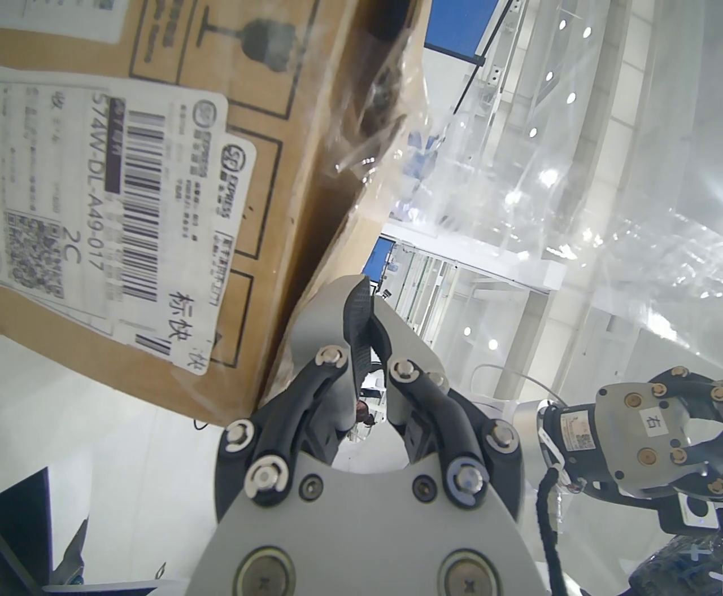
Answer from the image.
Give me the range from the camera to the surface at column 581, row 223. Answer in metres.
The surface at column 581, row 223 sits about 4.214 m away.

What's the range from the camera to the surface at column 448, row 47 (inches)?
Estimated at 88.2 in.

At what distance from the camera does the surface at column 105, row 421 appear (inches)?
9.0 in.

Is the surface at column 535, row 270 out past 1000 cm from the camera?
no

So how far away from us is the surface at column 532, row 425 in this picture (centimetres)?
21.5 cm, roughly.

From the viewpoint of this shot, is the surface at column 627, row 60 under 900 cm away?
yes

